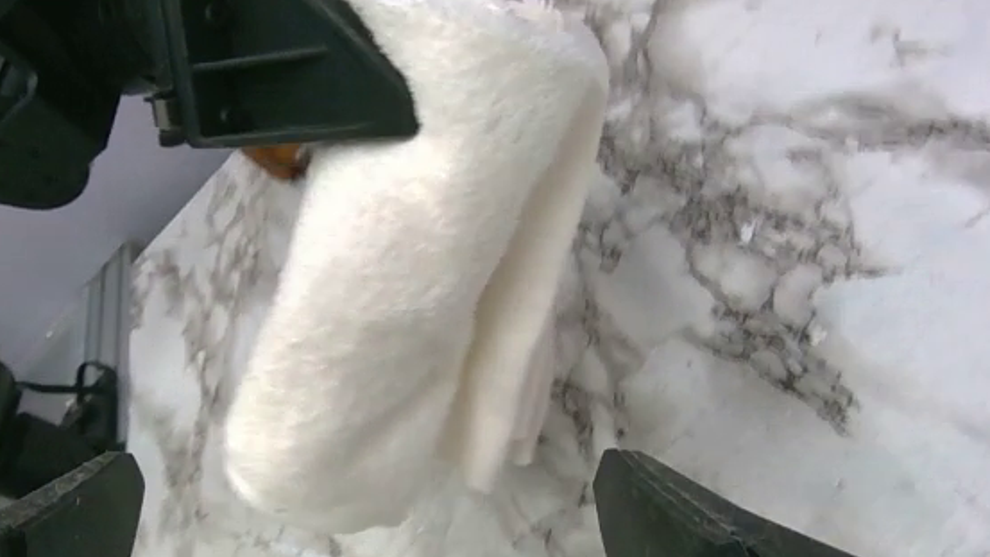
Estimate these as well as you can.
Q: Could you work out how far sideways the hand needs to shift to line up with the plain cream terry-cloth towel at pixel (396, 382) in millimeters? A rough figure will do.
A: right 5
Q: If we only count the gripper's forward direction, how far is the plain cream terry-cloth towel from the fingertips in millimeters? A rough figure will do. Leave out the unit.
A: 58
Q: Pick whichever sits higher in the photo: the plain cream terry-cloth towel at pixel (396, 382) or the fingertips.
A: the plain cream terry-cloth towel at pixel (396, 382)
